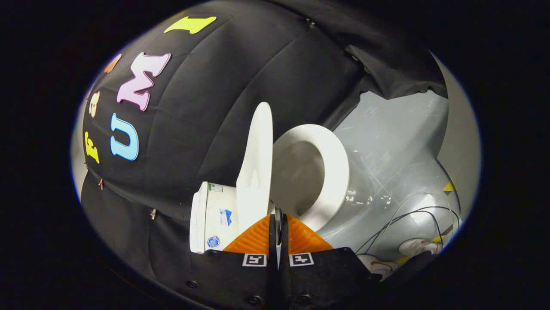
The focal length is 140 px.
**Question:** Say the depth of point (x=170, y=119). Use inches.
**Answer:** 20.2 inches

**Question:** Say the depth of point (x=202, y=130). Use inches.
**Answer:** 24.3 inches

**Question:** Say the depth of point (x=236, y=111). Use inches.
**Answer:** 24.3 inches

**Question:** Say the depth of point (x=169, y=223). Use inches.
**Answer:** 34.1 inches

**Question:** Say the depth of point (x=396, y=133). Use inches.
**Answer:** 21.3 inches

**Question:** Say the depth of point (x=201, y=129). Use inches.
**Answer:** 24.1 inches

